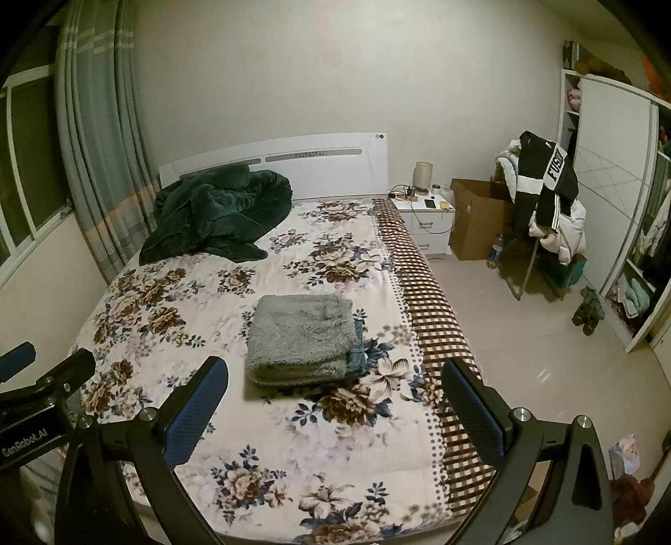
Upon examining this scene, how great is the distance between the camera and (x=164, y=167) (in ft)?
6.210

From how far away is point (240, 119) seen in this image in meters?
1.719

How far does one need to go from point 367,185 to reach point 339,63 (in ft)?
3.631

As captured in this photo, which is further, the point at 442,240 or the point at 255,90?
the point at 442,240

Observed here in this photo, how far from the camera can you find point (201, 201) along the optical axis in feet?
4.849

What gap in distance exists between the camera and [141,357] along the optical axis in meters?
0.900

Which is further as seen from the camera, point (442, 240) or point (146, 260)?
point (442, 240)

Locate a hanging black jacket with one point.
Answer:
(549,184)

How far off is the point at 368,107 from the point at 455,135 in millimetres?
803

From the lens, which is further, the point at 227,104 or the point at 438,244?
the point at 438,244

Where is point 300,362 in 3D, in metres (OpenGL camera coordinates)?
(-0.086, -0.202, -0.695)

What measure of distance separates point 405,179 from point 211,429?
2302 millimetres

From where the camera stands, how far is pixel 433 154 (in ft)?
6.483

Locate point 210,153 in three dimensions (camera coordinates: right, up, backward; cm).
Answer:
(-103.8, 115.0, -184.7)

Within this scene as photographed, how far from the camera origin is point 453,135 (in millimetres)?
1833

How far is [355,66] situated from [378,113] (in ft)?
1.493

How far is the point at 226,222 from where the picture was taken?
4.898 ft

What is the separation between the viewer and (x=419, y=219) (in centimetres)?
208.5
